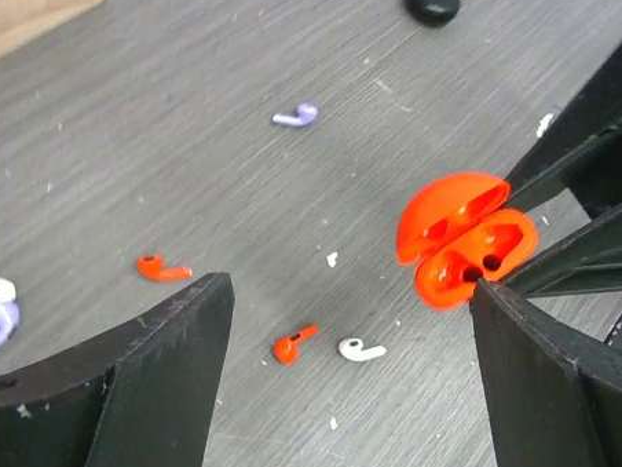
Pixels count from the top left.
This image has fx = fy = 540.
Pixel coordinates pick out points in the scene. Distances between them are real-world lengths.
range point (500, 40) to point (575, 58) ... 8.3 cm
range to point (575, 58) ... 49.3 cm
point (500, 40) range from camera ... 47.6 cm
Euclidean point (134, 109)–point (388, 284) ... 21.1 cm
point (388, 284) distance to camera ... 37.7 cm
distance camera to point (472, 462) ... 35.1 cm
point (134, 109) depth (from camera) ... 37.6 cm
